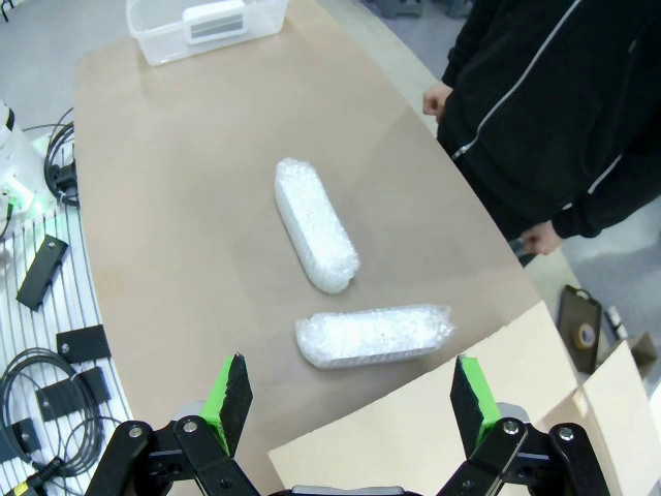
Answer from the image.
**Question:** How long is the bubble wrap near (326,253) please?
**Answer:** roughly 7.1 inches

